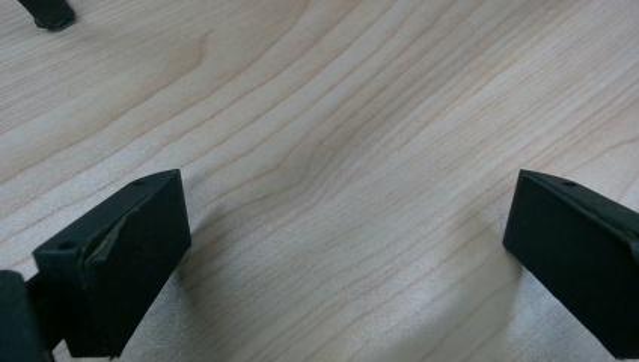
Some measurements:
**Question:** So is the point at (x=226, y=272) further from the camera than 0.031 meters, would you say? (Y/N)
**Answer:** Y

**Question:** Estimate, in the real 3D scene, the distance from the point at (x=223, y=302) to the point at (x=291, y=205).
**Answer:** Just about 0.026 meters.

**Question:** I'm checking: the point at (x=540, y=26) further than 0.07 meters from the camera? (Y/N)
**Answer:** Y

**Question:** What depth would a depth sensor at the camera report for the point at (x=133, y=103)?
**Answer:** Estimated at 0.089 meters.

